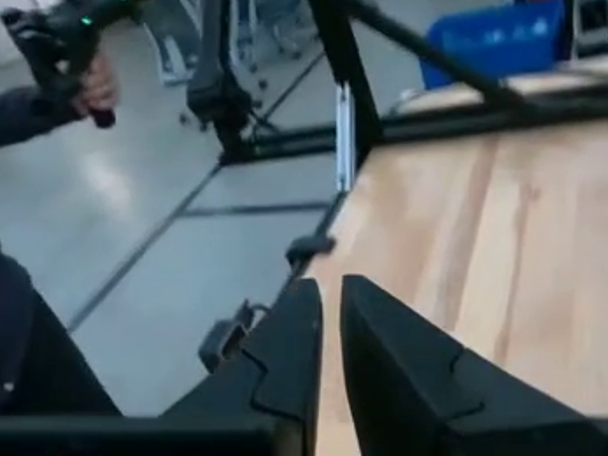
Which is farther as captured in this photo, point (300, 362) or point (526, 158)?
point (526, 158)

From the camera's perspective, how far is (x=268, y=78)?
4157 mm

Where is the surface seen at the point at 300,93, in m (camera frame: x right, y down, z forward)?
(-0.026, -0.871, 3.659)

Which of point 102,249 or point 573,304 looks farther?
point 102,249

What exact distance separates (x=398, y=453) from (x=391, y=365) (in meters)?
0.01

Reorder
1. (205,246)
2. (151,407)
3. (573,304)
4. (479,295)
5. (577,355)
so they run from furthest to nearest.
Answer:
(205,246)
(151,407)
(479,295)
(573,304)
(577,355)

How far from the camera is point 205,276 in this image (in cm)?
236.4

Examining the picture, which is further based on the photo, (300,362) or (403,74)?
(403,74)

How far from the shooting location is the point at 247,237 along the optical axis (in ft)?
8.22

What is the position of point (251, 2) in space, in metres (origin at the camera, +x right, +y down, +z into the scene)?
(-0.398, -1.696, 4.186)

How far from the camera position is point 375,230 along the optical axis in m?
0.68

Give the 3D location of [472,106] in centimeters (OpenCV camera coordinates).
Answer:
(23.8, -17.4, 81.5)

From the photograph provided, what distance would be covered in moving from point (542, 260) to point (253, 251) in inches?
74.54

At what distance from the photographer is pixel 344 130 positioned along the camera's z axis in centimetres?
80.0

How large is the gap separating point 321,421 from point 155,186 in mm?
3054

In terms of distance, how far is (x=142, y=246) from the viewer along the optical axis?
9.218ft

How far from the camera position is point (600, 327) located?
469 mm

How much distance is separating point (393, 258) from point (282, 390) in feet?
1.89

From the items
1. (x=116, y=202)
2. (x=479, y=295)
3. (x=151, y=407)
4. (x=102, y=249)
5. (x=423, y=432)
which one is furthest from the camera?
(x=116, y=202)

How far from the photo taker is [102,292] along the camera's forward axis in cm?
256.9

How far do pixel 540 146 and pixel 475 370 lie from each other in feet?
2.29

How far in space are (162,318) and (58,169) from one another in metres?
2.56

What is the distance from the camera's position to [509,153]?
0.72m
